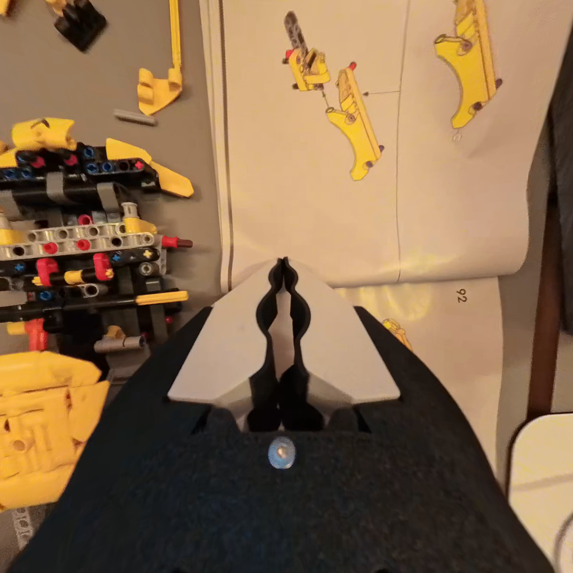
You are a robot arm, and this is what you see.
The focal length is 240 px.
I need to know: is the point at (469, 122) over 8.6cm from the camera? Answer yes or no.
Yes
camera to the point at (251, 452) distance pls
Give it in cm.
4.9cm
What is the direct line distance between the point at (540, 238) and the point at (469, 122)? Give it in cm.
9.9cm
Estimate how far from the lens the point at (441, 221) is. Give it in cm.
15.3cm
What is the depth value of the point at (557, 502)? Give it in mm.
191mm
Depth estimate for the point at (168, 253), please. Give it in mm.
156mm
